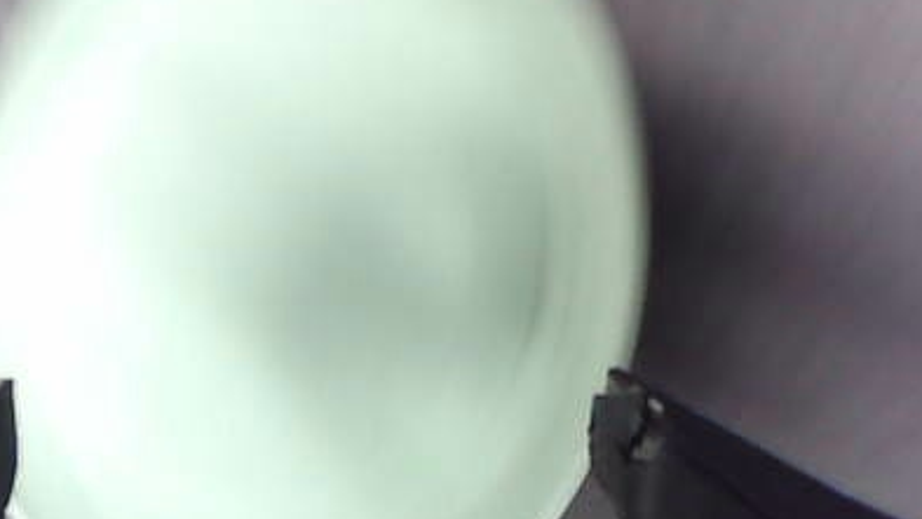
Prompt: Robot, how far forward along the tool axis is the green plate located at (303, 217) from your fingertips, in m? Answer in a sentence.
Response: Moving straight along its axis, the tool tip reaches the level of the green plate located at (303, 217) after 0.149 meters.

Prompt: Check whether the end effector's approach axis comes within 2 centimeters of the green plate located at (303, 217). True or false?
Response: false

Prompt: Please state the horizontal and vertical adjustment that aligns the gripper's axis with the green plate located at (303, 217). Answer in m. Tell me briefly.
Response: Move the gripper 0.001 meters left and 0.033 meters down.

